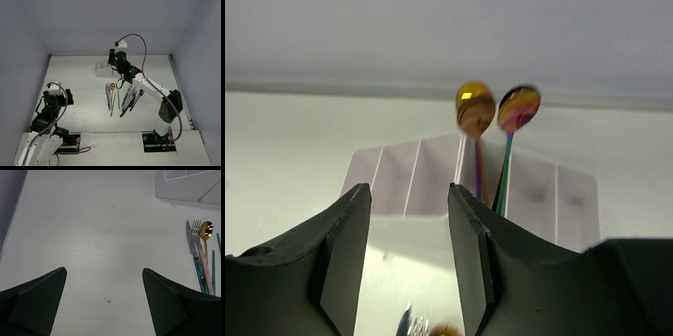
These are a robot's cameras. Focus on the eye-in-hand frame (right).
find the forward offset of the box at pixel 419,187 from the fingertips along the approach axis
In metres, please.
0.118 metres.
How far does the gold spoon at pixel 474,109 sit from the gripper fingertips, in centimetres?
17.7 centimetres.
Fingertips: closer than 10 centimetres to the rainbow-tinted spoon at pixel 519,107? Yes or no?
No.
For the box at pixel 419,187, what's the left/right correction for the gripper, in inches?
Right: 0.5 inches.
